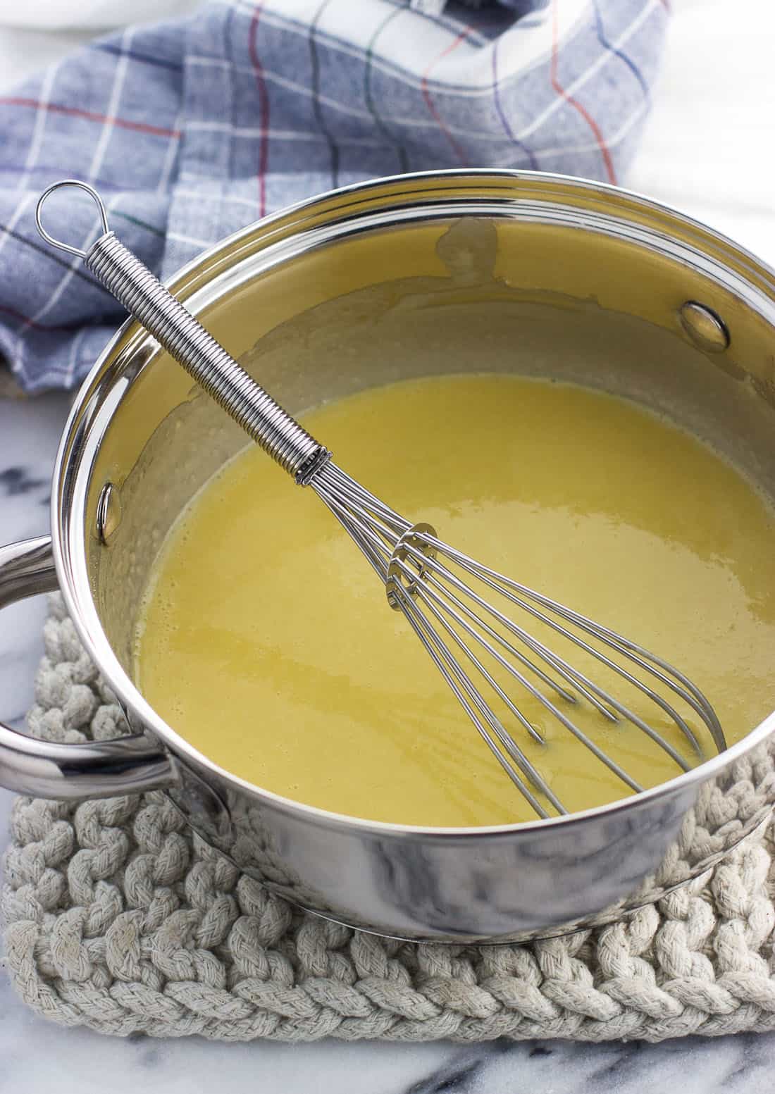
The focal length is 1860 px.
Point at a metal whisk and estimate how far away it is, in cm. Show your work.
Pixel: (425, 563)
Opposite edges: (36, 213), (687, 765)
Apparent size = sqrt((687 - 36)^2 + (765 - 213)^2) = 854 px
Real size ≈ 22.5 cm
Depth = focal length * real size / apparent size = 1860 * 22.5 / 854 = 49.0 cm
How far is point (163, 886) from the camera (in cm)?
48.7
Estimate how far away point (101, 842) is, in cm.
49.3
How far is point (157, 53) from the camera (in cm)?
64.9
